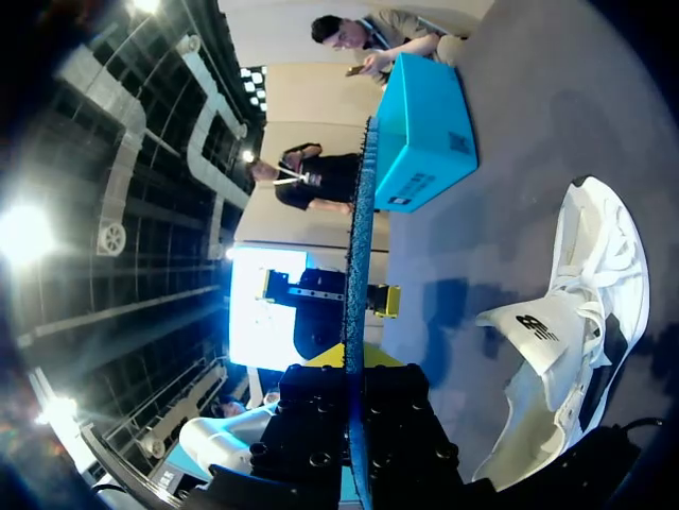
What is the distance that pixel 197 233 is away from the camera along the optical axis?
382.2cm

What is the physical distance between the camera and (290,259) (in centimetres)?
182.5

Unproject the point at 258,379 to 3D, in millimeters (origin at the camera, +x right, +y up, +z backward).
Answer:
(-1101, -1351, -2127)

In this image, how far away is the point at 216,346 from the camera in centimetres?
455.2

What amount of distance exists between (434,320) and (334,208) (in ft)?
5.05

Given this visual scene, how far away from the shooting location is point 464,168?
348mm

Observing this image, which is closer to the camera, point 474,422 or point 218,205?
point 474,422

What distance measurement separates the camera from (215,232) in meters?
4.37

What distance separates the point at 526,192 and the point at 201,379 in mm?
5955

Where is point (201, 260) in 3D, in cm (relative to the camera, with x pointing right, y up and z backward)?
(-330.8, 1.1, -399.7)

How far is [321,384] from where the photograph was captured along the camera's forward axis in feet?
0.22

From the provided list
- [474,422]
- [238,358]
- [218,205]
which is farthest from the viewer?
[218,205]

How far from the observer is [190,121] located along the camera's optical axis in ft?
9.04

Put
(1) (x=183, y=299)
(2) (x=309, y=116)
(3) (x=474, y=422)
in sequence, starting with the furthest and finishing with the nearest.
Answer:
1. (1) (x=183, y=299)
2. (2) (x=309, y=116)
3. (3) (x=474, y=422)

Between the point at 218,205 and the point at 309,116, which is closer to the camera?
the point at 309,116

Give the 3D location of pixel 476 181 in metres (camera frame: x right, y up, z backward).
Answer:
(0.220, 0.144, -0.342)

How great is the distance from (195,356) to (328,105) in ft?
17.51

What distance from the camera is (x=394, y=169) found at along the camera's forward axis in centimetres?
40.1

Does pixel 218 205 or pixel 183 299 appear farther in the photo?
pixel 218 205

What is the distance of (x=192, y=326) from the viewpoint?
3.76 metres

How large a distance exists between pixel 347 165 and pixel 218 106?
4.13m

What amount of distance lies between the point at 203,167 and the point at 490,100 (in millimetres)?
4905

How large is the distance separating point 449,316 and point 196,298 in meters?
5.08
